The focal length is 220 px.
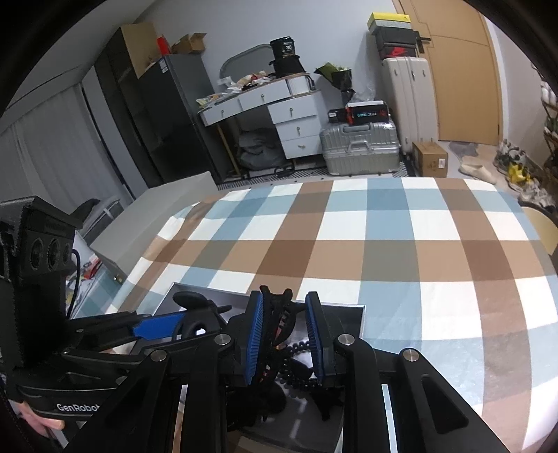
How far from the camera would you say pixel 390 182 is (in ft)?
1.08

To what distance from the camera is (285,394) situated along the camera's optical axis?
14.4cm

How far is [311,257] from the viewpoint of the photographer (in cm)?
25.8

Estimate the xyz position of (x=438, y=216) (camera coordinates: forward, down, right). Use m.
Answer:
(0.237, -0.034, 0.209)

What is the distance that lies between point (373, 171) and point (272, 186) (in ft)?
3.24

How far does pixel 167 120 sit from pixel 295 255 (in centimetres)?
207.2

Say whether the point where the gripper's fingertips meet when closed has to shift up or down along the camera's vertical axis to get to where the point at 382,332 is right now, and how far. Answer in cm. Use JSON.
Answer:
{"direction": "down", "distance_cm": 4.2}

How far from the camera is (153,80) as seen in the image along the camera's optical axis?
125.5 centimetres

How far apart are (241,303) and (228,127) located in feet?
6.80

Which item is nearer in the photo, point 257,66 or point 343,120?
point 343,120

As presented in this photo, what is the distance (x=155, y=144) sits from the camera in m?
1.84

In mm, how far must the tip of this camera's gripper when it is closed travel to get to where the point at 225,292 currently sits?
63

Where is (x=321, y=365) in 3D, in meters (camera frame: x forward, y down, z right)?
(0.070, 0.046, 0.013)

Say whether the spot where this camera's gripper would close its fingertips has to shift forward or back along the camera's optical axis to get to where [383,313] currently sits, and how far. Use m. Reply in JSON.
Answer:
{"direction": "forward", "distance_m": 0.045}

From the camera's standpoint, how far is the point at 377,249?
0.766 ft

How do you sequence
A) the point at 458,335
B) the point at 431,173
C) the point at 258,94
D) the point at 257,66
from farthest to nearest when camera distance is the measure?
1. the point at 257,66
2. the point at 258,94
3. the point at 431,173
4. the point at 458,335

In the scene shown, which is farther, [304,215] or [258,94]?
[258,94]

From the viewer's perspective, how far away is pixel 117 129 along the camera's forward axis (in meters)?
1.81

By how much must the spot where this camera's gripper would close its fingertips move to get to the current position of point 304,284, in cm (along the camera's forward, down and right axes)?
(10.1, 0.9, 2.0)

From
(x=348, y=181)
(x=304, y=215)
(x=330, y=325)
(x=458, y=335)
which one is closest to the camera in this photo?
(x=330, y=325)

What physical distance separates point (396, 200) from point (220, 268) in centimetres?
27.7

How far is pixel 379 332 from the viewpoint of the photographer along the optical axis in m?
0.16

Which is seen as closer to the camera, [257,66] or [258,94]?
[258,94]

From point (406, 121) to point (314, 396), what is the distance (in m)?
1.48

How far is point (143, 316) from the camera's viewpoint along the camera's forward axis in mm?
138

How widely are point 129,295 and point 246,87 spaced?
5.380ft

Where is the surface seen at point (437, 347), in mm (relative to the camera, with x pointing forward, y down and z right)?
(130, 88, 127)
